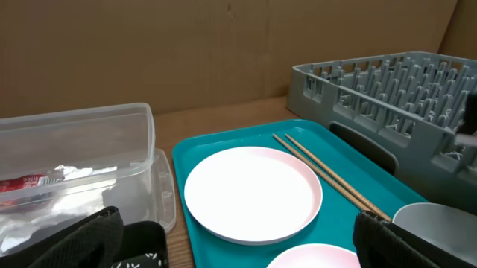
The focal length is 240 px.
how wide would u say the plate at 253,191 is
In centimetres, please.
18.1
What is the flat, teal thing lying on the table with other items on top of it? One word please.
Tray
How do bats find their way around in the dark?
Most bats make high-pitched calls and listen for the echoes.
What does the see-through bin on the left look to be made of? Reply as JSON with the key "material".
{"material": "plastic"}
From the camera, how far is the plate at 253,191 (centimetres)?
34.8
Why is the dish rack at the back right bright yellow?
It's grey, not yellow.
